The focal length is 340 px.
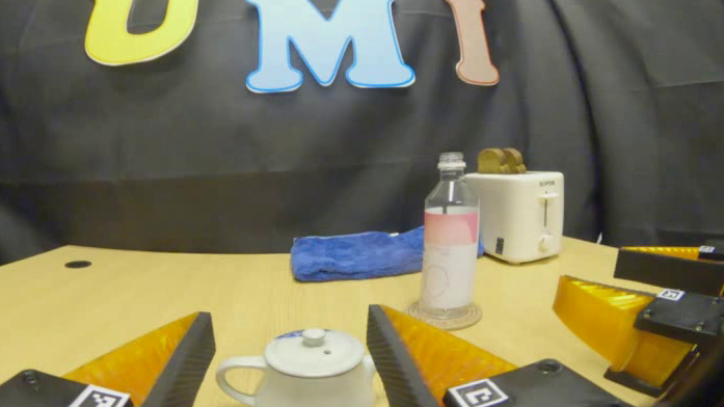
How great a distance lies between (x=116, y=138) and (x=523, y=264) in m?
0.884

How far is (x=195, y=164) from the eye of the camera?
2.080 ft

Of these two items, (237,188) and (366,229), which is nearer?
(237,188)

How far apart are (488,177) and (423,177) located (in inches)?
6.90

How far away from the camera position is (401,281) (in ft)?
1.654

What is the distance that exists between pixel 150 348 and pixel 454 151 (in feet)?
2.552

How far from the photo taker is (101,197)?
585mm

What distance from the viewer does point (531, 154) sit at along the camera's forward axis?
0.853 meters

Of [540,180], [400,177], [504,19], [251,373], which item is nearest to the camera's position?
[251,373]

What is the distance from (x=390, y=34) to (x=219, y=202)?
60.7 cm

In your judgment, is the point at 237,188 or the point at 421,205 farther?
the point at 421,205

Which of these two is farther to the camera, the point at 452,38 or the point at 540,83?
the point at 540,83

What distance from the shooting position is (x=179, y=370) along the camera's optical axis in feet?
0.267

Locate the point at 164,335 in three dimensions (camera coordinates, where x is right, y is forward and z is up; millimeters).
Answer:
(-71, 102, -61)

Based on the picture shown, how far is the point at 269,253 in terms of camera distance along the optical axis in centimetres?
68.4

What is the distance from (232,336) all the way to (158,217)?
0.460 meters

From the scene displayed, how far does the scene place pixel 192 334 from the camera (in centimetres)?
10.7

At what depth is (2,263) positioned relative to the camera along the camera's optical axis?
0.510 metres

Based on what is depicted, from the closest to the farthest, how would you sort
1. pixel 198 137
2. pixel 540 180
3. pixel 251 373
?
1. pixel 251 373
2. pixel 540 180
3. pixel 198 137

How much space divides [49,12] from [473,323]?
1.273 m

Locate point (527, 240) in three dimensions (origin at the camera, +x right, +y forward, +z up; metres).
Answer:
(0.294, 0.533, -0.077)

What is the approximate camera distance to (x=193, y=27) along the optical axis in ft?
2.002

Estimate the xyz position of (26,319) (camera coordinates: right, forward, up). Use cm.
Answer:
(-37.5, 21.7, -17.9)
